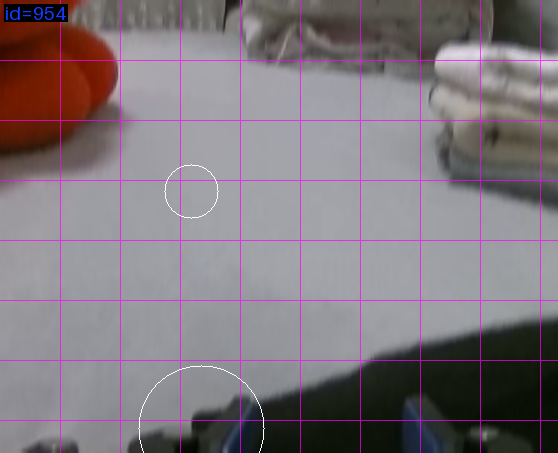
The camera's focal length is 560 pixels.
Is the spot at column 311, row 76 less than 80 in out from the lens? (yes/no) yes
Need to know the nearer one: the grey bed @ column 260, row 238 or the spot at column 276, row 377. spot at column 276, row 377
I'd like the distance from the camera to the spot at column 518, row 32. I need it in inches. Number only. 41.8
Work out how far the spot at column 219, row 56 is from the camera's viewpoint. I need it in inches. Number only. 40.2
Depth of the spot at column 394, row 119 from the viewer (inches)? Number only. 27.3
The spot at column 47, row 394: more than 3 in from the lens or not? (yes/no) yes
